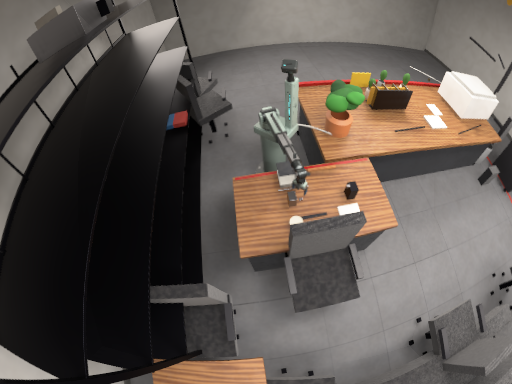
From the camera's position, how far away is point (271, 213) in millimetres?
1774

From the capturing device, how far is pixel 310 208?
5.788ft

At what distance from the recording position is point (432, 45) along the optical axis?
4593 millimetres

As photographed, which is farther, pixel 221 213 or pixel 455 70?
pixel 455 70

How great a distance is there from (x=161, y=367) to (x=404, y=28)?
8.37 metres

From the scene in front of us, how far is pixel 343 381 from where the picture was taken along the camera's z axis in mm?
1547

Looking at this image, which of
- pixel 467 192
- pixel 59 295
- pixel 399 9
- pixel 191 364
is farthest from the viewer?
pixel 399 9

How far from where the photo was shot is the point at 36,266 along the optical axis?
591 mm

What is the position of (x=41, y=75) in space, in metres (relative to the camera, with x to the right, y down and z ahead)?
(-0.862, -0.468, 0.532)

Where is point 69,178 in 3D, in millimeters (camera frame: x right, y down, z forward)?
(-876, -63, 815)

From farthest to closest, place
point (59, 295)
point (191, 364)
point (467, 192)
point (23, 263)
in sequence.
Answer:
point (467, 192), point (191, 364), point (23, 263), point (59, 295)

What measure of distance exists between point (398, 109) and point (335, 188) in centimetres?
153.4

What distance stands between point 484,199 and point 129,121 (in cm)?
483.0

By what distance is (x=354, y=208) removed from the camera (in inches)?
67.35

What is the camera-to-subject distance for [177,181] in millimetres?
1869

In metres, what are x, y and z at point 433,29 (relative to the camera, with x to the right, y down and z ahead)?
(5.549, -5.080, 4.227)

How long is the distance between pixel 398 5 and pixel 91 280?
26.356 feet

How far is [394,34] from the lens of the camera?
4710 mm

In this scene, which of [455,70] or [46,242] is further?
[455,70]

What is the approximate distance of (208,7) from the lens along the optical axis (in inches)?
157.53

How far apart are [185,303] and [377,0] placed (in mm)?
7345

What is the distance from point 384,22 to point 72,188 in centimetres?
746.0

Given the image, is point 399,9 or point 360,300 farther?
point 399,9
